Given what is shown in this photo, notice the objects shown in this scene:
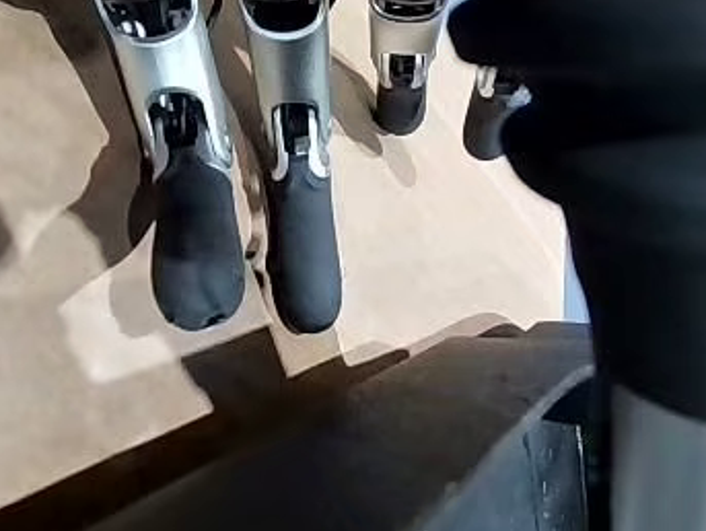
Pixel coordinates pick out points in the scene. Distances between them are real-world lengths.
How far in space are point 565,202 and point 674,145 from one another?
20 millimetres

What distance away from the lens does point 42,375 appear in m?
0.11

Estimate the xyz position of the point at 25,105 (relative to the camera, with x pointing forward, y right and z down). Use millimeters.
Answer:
(111, -57, -28)

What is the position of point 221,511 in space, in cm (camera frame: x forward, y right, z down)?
(9.5, -2.0, 3.7)

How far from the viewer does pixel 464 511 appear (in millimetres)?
109

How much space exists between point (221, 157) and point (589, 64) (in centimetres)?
8.1

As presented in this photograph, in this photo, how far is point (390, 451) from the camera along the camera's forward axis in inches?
4.27

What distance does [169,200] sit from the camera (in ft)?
0.39

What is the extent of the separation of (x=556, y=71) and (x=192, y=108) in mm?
75

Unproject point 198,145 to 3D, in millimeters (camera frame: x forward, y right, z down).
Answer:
(120, -29, -22)

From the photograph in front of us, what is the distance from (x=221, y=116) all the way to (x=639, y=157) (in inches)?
3.42

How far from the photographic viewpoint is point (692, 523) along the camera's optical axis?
0.07 metres

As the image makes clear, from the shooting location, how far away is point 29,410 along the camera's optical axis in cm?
10.6

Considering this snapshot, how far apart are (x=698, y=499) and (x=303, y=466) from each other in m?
0.06

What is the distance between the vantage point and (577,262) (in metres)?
0.08

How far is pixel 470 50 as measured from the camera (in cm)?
7.2

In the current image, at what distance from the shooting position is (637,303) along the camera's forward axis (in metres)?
0.06
